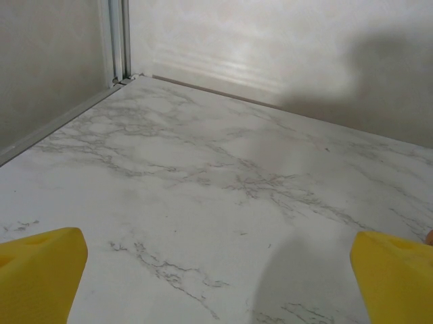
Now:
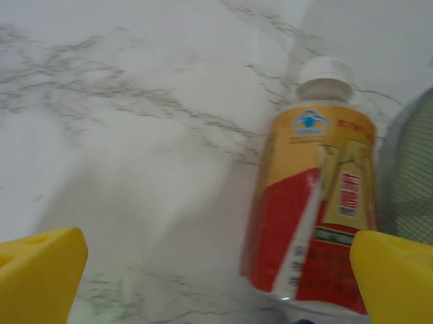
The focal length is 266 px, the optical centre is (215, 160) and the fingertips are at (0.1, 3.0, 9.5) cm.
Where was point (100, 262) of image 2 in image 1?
[315, 299]
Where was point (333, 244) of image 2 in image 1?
out of view
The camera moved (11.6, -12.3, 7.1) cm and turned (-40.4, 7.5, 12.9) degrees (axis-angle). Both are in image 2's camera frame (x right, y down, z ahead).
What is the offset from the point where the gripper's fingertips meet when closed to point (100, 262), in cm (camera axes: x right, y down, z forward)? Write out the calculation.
In image 1: (315, 299)
Lens distortion: small
Corrected for the turn = (315, 299) rotated by (40.4, -7.5, -12.9) degrees = (275, 80)
Parallax in y = 80 - 262 = -182 px
Pixels from centre = 80 - 160 = -80 px
Depth = (focal length × move down - pixels from centre × move ahead) / parallax = (266 × (-12.3) - (-80) × 7.1) / (-182) = (-3271.8 - (-568)) / (-182) = -2703.8 / (-182) = 14.9 cm
Right of the camera = (x - centre x) × depth / focal length = (100 - 215) × 14.9 / 266 = -6.4 cm
Down from the camera = (y - centre y) × depth / focal length = (262 - 160) × 14.9 / 266 = 5.7 cm
Offset = (right, down, depth) - fingertips = (-6.4, 5.7, 14.9) - (0.1, 3.0, 9.5) = (-6.5, 2.7, 5.4) cm
Would the fingertips close on that exact spot? no
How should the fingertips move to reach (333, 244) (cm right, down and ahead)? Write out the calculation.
In image 1: out of view, so can't triangulate
Depth by eye ≈ 11.1 cm
Right of the camera = (x - centre x) × depth / focal length = (333 - 215) × 11.1 / 266 = 4.9 cm
Down from the camera = (y - centre y) × depth / focal length = (244 - 160) × 11.1 / 266 = 3.5 cm
Offset = (right, down, depth) - fingertips = (4.9, 3.5, 11.1) - (0.1, 3.0, 9.5) = (4.8, 0.5, 1.6) cm
Would the fingertips close on that exact spot? maybe
